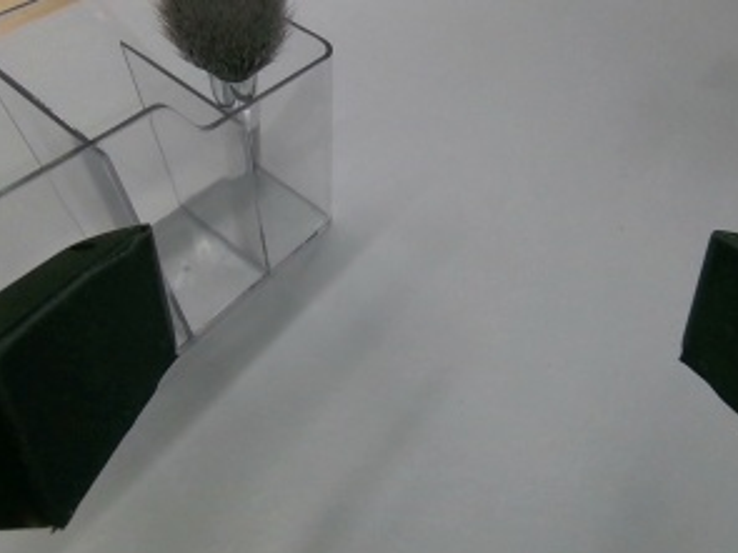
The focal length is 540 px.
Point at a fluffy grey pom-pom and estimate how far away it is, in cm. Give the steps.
Position in the image: (226, 33)
Edge pixels: (173, 41), (281, 41)
Apparent span = 281 - 173 = 108 px
Real span: about 2.3 cm
Depth = focal length * real span / apparent span = 540 * 2.3 / 108 = 11.5 cm
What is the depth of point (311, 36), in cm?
17.8
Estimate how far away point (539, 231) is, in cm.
25.4
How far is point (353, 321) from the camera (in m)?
0.220
